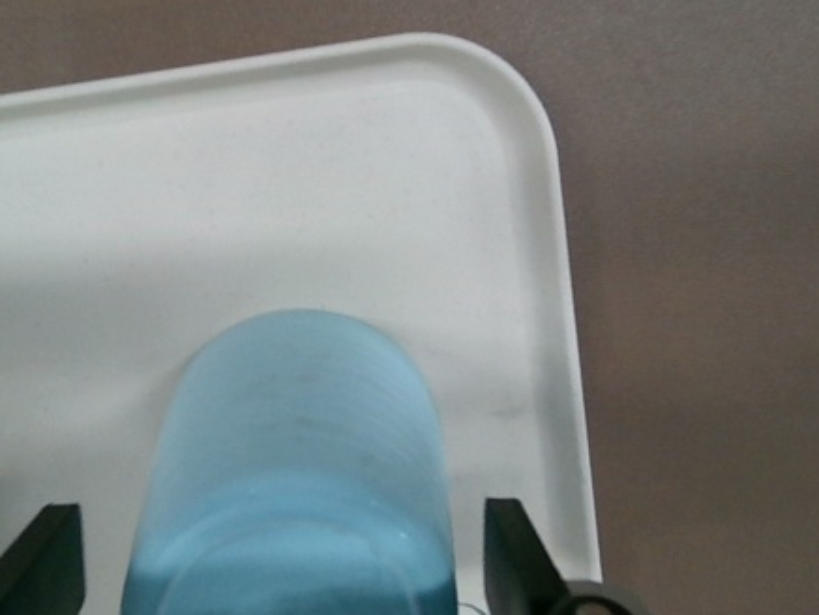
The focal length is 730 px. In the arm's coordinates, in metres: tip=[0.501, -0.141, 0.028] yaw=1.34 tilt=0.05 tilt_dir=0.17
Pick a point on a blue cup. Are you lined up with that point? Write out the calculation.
Blue cup: at (295, 507)
Going straight down, the gripper lands at: (286, 519)
Gap right in the image ≈ 0.005 m
Gap up in the image ≈ 0.027 m
Image right, in the arm's axes = (cos(yaw), sin(yaw)) = (cos(1.34), sin(1.34)) = (0.229, 0.973)
Image up, in the arm's axes = (-sin(yaw), cos(yaw)) = (-0.973, 0.229)
Move = gap right × image right + gap up × image up = 0.005 × (0.229, 0.973) + 0.027 × (-0.973, 0.229) = (-0.025, 0.011) m
New position = tip + move = (0.501, -0.141) + (-0.025, 0.011) = (0.476, -0.130) m
Length of the move = √((-0.025)² + 0.011²) = 0.027 m
Lined up (within 0.02 m)? 0.027 ≥ 0.02, so no
